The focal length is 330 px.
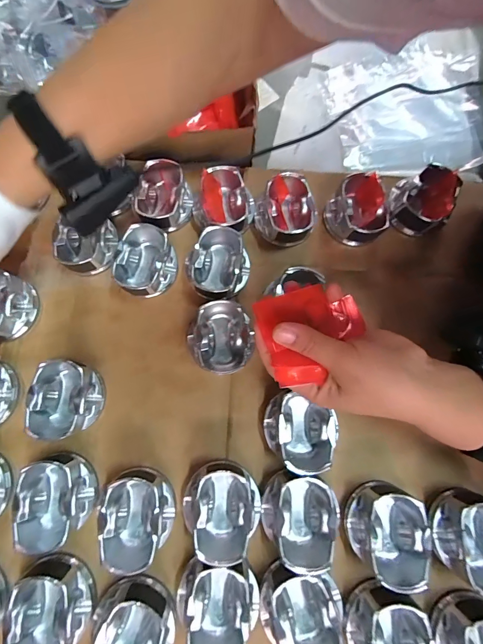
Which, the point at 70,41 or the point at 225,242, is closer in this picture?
the point at 225,242

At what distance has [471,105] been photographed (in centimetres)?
49.5

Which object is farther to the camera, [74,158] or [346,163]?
[346,163]

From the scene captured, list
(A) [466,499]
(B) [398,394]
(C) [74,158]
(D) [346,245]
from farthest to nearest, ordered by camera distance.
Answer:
(D) [346,245]
(A) [466,499]
(B) [398,394]
(C) [74,158]

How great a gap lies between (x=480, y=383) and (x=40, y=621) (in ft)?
1.354

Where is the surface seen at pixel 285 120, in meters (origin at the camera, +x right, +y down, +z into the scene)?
(0.065, -0.303, 0.480)

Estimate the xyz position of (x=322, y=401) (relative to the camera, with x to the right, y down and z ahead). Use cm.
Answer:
(6.1, 6.0, 26.7)

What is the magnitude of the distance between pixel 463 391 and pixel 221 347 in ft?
0.683

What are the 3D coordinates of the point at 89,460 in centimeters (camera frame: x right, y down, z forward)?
(-15.2, 13.6, 33.7)

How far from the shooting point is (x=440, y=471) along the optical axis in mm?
366

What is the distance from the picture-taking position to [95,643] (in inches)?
11.05

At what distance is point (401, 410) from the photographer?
0.248 meters

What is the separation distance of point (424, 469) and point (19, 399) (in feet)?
1.388

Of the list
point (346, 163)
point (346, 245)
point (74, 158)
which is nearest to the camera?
point (74, 158)

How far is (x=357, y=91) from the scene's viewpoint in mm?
480

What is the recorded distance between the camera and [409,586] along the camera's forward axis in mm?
305

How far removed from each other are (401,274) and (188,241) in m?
0.253

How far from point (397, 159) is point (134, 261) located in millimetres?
396

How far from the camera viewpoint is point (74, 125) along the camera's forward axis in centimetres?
20.4

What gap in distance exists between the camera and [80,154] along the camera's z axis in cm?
21.8

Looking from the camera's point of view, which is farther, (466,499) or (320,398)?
(466,499)

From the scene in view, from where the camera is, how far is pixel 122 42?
0.626ft

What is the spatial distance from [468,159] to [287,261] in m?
0.321
